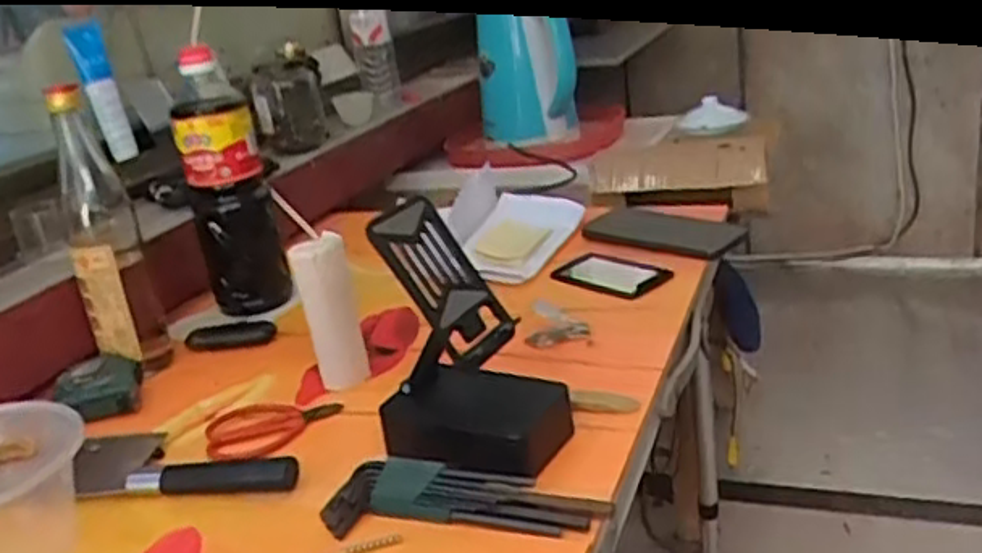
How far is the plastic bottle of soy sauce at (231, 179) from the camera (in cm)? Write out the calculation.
Endpoints: (191, 45), (260, 314)
True size ≈ 28.2 cm
Apparent size = √((260 - 191)² + (314 - 45)²) = 278 px
Focal length ≈ 910 px
Distance = focal length · true size / apparent size = 910 · 28.2 / 278 = 92.3 cm
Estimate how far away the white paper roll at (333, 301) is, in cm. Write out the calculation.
Endpoints: (312, 239), (349, 388)
True size ≈ 12.7 cm
Apparent size = √((349 - 312)² + (388 - 239)²) = 154 px
Distance = focal length · true size / apparent size = 910 · 12.7 / 154 = 75.0 cm
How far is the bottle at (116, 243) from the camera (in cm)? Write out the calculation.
Endpoints: (64, 84), (145, 370)
True size ≈ 26.6 cm
Apparent size = √((145 - 64)² + (370 - 84)²) = 297 px
Distance = focal length · true size / apparent size = 910 · 26.6 / 297 = 81.5 cm
